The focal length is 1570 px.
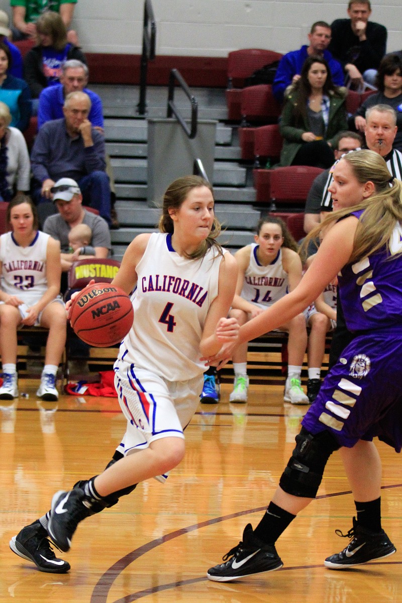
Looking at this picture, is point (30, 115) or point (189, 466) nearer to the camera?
point (189, 466)

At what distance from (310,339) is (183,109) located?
6906 millimetres

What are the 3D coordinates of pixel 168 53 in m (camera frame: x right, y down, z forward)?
(-0.42, -3.20, 20.20)

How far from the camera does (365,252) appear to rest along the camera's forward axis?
18.7ft

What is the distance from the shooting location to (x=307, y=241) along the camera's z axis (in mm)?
5969

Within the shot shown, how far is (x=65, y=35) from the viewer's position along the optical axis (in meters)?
17.0

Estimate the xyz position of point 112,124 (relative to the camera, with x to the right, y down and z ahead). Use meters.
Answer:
(-1.04, -2.08, 18.45)

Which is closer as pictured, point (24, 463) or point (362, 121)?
point (24, 463)

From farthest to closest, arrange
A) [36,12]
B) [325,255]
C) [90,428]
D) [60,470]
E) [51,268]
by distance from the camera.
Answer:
1. [36,12]
2. [51,268]
3. [90,428]
4. [60,470]
5. [325,255]

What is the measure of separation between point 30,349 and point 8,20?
645cm

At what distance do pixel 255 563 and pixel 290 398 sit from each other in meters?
6.46

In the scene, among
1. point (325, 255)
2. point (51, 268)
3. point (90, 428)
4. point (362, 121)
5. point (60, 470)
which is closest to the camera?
point (325, 255)

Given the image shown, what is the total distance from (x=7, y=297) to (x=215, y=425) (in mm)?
2400

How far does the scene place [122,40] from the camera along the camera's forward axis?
786 inches

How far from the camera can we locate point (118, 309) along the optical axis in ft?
19.9

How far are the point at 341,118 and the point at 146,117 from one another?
132 inches

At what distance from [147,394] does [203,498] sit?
2.00 m

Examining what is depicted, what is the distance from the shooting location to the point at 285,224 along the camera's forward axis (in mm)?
12742

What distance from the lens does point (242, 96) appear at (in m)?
18.2

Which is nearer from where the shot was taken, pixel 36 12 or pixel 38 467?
pixel 38 467

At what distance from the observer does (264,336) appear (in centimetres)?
1286

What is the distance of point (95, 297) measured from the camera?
245 inches

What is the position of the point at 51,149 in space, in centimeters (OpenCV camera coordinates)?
(-144, -146, 1502)
